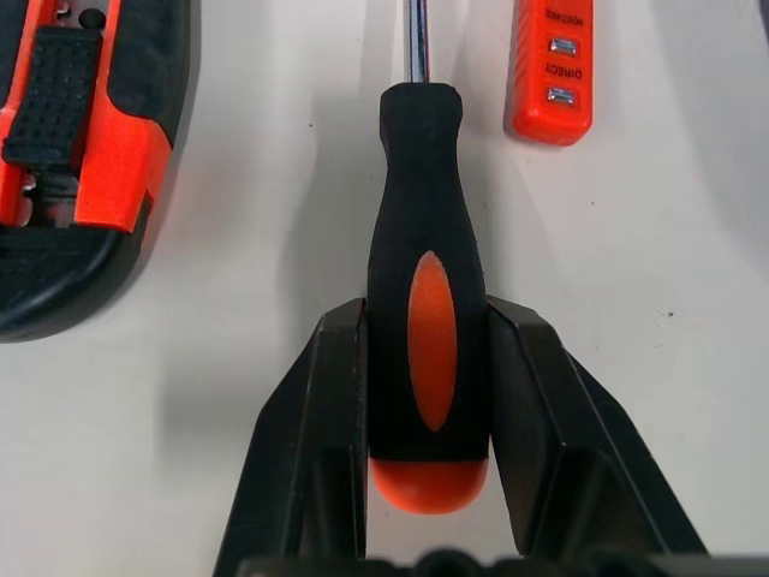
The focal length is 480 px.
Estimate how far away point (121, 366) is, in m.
0.094
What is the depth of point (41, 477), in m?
0.089
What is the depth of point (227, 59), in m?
0.112
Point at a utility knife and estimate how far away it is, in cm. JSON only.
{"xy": [84, 158], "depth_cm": 9.5}
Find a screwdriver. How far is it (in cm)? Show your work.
Position in the image: (423, 302)
Edge pixels: (368, 257), (478, 256)
Size in pixels = sqrt((478 - 368)^2 + (257 - 256)^2) = 110 px
Physical size ≈ 2.3 cm
Distance = focal length * physical size / size in pixels = 480 * 2.3 / 110 = 10.0 cm
